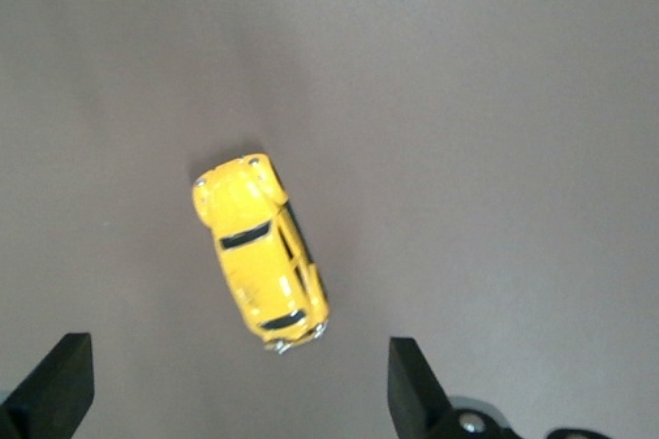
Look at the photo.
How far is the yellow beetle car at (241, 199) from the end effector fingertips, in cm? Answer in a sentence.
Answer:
Measured from the fingertips, the yellow beetle car at (241, 199) is 11.1 cm away.
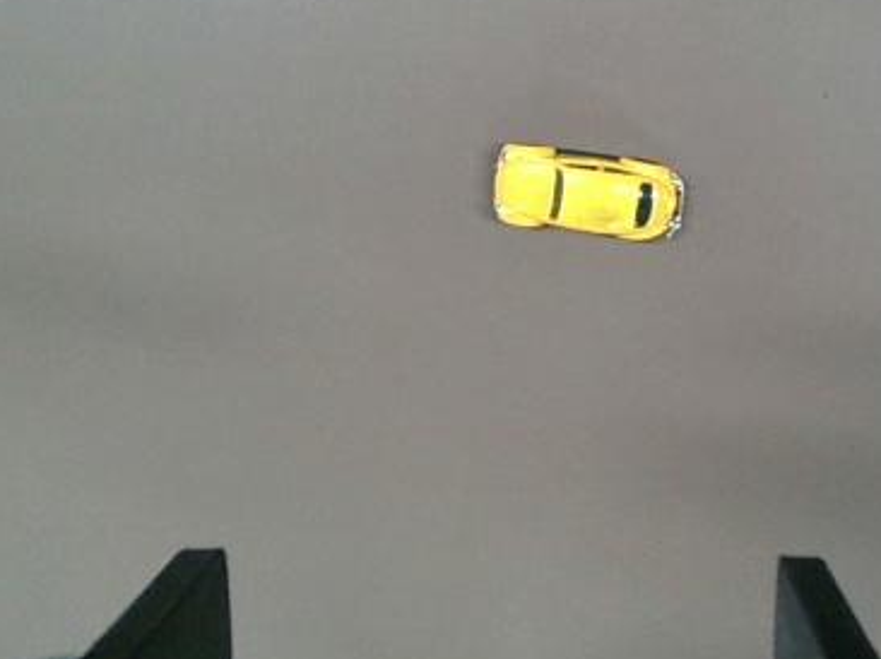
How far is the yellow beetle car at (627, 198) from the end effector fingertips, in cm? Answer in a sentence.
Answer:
Measured from the fingertips, the yellow beetle car at (627, 198) is 37.2 cm away.
